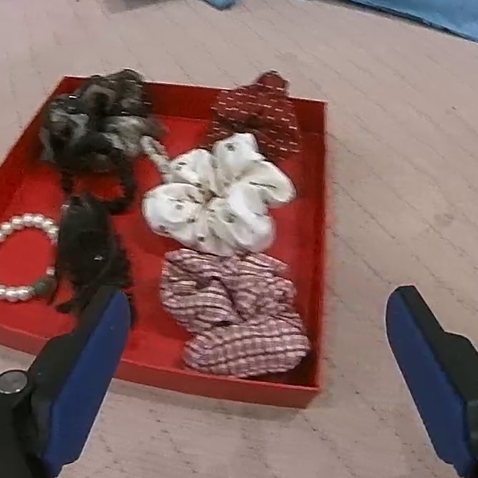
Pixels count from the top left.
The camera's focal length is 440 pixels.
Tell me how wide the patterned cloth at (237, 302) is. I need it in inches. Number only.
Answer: 2.8
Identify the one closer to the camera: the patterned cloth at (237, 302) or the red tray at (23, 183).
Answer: patterned cloth
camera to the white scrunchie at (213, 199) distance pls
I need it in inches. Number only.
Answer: 10.7
